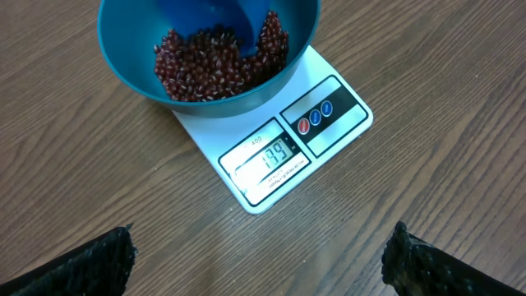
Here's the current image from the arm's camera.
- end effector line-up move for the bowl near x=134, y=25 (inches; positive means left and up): [4.4, 2.7]
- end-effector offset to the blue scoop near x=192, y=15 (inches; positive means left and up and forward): [2.8, 3.0, 8.8]
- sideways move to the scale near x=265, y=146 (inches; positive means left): -0.1
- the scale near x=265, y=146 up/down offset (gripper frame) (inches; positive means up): -1.4
